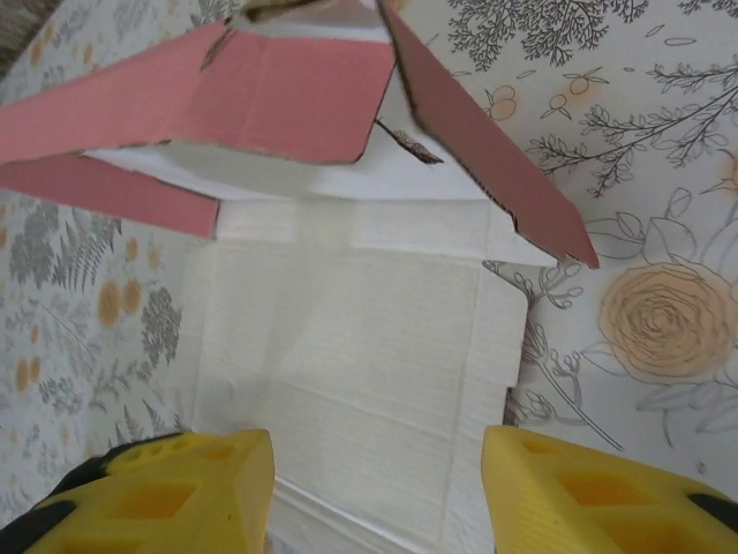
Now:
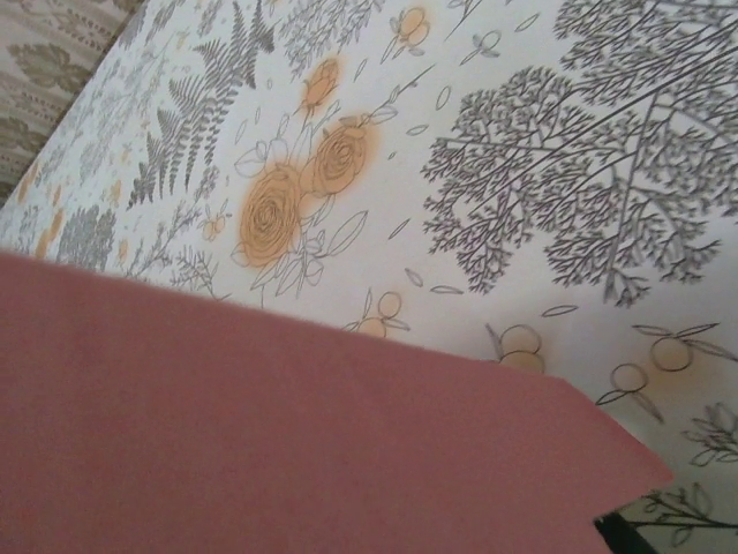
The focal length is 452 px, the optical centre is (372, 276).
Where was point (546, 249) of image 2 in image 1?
[521, 41]
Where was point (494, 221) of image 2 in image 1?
[492, 28]
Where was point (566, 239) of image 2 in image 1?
[533, 34]
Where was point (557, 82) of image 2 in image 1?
out of view
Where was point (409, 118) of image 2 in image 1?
out of view
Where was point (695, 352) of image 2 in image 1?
[590, 83]
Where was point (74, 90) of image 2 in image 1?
out of view
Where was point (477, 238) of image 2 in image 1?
[482, 40]
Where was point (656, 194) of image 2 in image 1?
[583, 4]
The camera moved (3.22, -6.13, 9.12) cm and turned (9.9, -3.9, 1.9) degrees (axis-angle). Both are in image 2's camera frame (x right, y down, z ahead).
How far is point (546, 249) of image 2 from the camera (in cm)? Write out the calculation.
Match in image 1: (521, 41)
Lens distortion: small
Corrected for the turn = (521, 41) rotated by (-9.9, 3.9, -1.9) degrees = (538, 124)
Parallax in y = 124 - 249 = -125 px
Pixels from centre = 124 - 276 = -152 px
Depth = (focal length * move down - pixels from centre * move ahead) / parallax = (452 * (-6.13) - (-152) * 9.12) / (-125) = (-2770.76 - (-1386.24)) / (-125) = -1384.52 / (-125) = 11.1 cm
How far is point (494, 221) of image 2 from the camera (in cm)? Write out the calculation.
Match in image 1: (492, 28)
Lens distortion: small
Corrected for the turn = (492, 28) rotated by (-9.9, 3.9, -1.9) degrees = (509, 114)
Parallax in y = 114 - 221 = -107 px
Pixels from centre = 114 - 276 = -162 px
Depth = (focal length * move down - pixels from centre * move ahead) / parallax = (452 * (-6.13) - (-162) * 9.12) / (-107) = (-2770.76 - (-1477.44)) / (-107) = -1293.32 / (-107) = 12.1 cm
